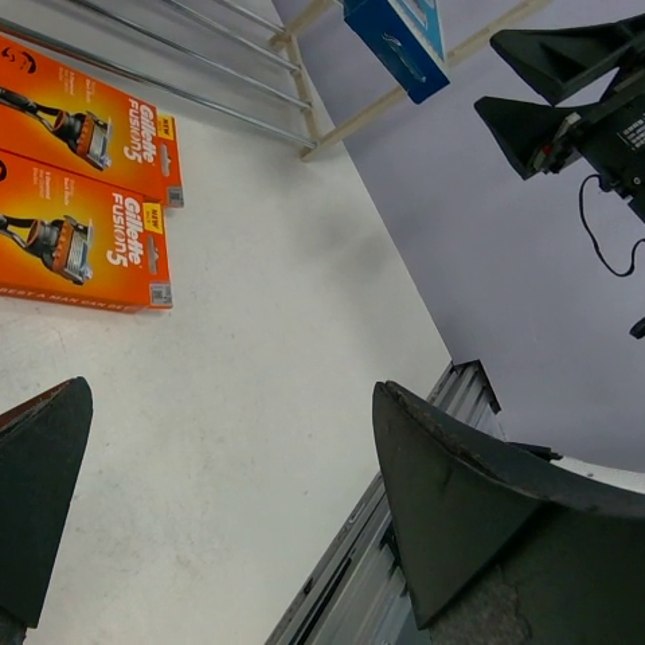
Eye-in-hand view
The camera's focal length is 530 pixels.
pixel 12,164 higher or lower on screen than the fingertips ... higher
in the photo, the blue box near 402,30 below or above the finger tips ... above
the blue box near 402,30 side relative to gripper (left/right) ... right
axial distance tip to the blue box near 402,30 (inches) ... 14.4
